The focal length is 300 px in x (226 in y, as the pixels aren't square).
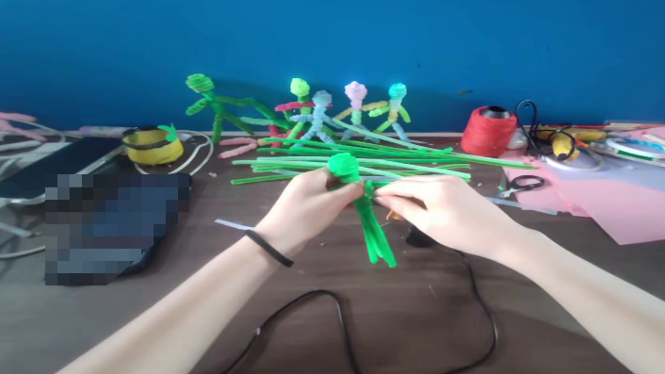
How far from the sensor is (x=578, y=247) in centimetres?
30.6

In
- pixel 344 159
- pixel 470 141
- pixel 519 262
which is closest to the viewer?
pixel 519 262

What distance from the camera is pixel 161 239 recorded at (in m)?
0.368

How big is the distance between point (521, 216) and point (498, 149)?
140mm

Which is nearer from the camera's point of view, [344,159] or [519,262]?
[519,262]

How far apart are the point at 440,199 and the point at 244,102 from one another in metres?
0.369

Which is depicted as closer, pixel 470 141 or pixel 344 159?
pixel 344 159

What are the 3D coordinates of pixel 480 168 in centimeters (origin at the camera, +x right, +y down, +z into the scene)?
(21.4, -3.4, 40.7)

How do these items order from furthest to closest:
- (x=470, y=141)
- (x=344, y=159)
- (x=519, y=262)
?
(x=470, y=141), (x=344, y=159), (x=519, y=262)

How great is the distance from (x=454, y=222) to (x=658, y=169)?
423 millimetres

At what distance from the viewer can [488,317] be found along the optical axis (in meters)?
0.260

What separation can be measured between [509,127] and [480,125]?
41 mm

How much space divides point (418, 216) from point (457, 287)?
0.382 ft

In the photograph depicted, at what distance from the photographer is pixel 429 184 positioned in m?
0.223

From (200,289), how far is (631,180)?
520 millimetres

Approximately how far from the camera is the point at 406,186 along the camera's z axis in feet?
0.783

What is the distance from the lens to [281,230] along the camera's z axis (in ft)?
0.773

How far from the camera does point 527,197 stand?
356 mm

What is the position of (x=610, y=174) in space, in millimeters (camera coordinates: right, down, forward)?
(396, -19, 370)

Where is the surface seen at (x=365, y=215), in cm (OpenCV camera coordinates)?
(3.2, 3.4, 28.9)

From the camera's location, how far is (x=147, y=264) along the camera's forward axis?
347 millimetres

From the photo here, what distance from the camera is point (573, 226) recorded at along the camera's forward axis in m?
0.320
